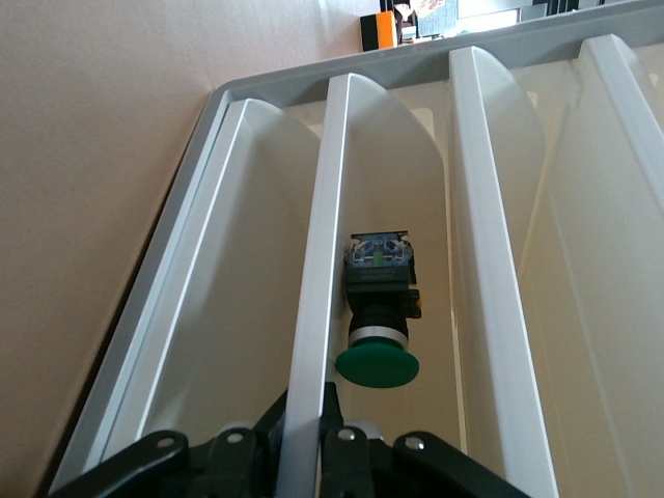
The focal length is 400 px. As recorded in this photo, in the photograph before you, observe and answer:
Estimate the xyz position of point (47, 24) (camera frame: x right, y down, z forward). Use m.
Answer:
(-0.105, -0.084, 0.146)

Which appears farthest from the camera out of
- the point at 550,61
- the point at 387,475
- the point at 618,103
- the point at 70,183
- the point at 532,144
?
the point at 532,144

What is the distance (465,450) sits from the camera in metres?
0.339

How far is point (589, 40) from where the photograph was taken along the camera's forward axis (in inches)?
8.15

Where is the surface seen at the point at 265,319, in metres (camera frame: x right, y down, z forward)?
(-0.045, 0.042, 0.258)

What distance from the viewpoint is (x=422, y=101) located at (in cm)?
23.9

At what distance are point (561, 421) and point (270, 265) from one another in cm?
22.1

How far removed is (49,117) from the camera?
0.145m

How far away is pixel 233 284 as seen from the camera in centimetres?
22.3

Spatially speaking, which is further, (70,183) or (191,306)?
(191,306)

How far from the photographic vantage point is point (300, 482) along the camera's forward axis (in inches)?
4.45

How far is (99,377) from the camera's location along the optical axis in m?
0.155

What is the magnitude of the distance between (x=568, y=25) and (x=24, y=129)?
0.252 metres

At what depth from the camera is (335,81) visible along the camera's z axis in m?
0.230

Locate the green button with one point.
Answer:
[378, 312]

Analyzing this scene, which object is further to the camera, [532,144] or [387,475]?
[532,144]

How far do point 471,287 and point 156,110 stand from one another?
0.173 metres

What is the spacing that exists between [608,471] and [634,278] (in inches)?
4.24
